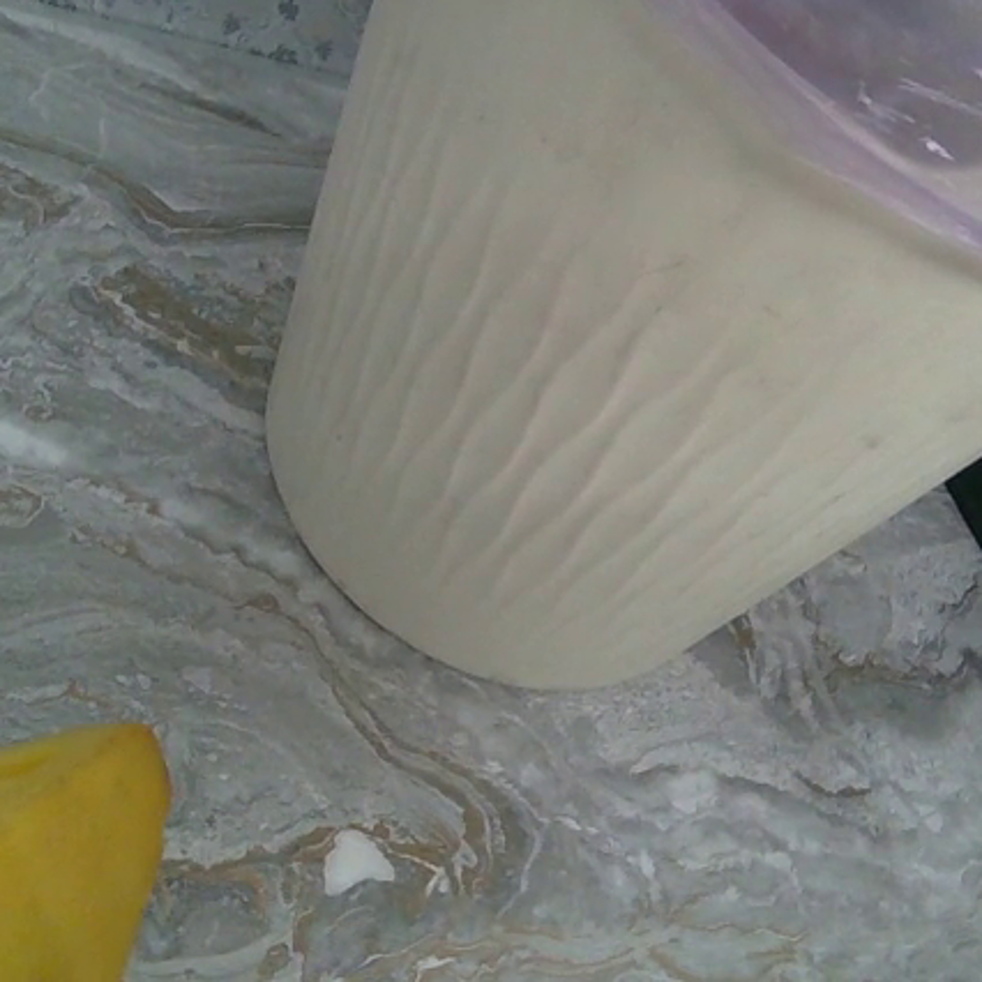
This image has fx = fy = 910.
fingertips to the bin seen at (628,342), forward component along the approach axis only, in cm?
Answer: 12.1 centimetres
how much do we shift the wrist sideways to center the fingers on the bin
Measure in cm.
Answer: Right by 0.4 centimetres
